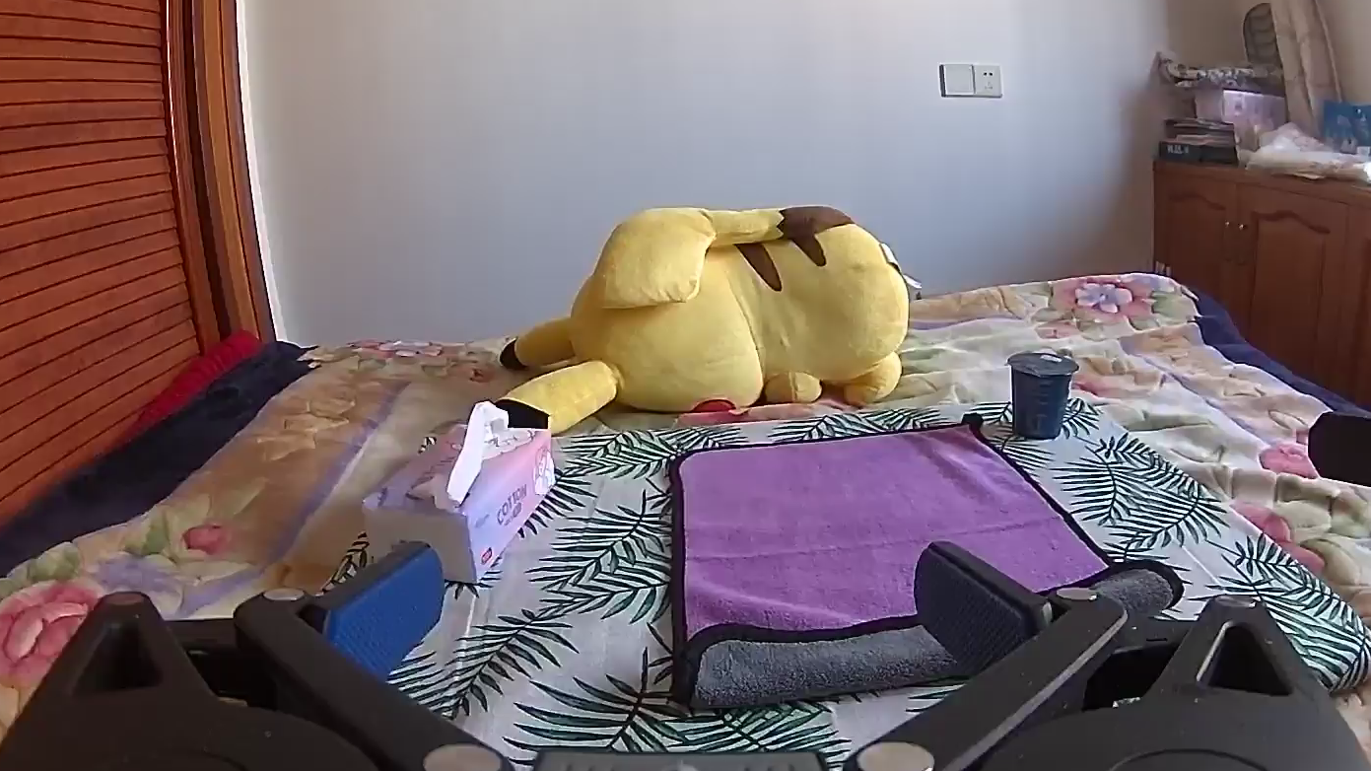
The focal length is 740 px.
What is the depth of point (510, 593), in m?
0.450
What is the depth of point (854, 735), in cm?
30.6
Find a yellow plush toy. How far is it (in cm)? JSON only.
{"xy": [696, 307], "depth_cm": 76.0}
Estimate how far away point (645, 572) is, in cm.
45.4
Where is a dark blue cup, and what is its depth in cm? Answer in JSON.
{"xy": [1041, 378], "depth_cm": 58.9}
